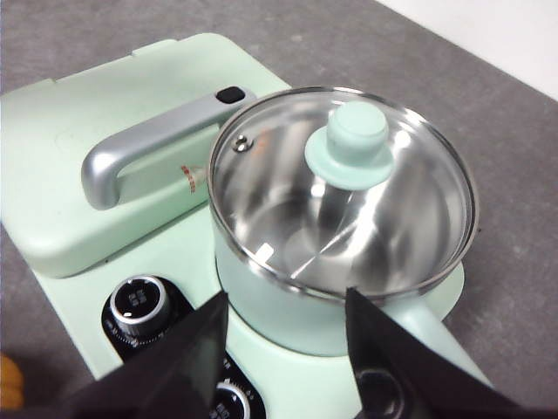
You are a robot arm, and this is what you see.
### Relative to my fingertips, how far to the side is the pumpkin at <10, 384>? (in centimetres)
It's 17.2 centimetres to the left.

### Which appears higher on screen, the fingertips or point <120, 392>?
In the shot, the fingertips appear higher than point <120, 392>.

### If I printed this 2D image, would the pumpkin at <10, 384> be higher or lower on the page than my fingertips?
The pumpkin at <10, 384> is lower in the 2D image.

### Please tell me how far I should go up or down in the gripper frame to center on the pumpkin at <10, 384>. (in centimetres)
The pumpkin at <10, 384> is 11.8 centimetres down.

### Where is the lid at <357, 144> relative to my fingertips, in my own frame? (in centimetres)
3.5 centimetres to the right, 3.2 centimetres up and 8.7 centimetres forward, gripper frame.

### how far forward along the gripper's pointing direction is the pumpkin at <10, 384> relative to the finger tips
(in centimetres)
Around 8.3 centimetres to go.

